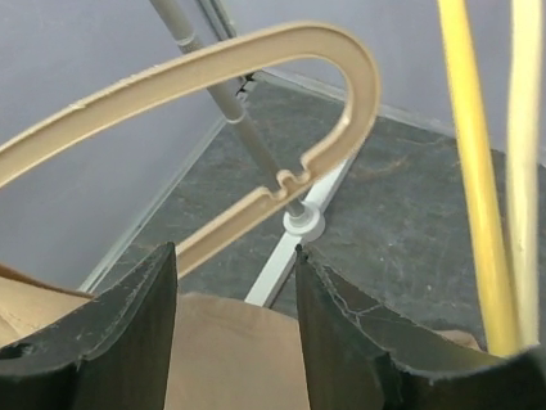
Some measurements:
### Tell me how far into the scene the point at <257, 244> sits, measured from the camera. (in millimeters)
Its depth is about 769 millimeters.

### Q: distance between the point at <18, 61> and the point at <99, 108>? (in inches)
It comes to 22.7 inches.

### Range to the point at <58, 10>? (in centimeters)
Approximately 70.0 centimeters.

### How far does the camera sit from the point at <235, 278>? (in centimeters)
It's about 74.9 centimeters away.

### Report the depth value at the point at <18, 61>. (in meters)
0.682 meters.

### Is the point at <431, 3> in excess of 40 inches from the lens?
no

